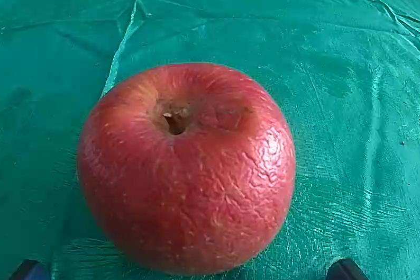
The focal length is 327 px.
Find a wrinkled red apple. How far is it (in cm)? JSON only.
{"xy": [186, 168], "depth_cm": 7.7}
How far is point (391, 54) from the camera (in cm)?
19.9
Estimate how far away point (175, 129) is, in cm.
9.2
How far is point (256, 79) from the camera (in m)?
0.175
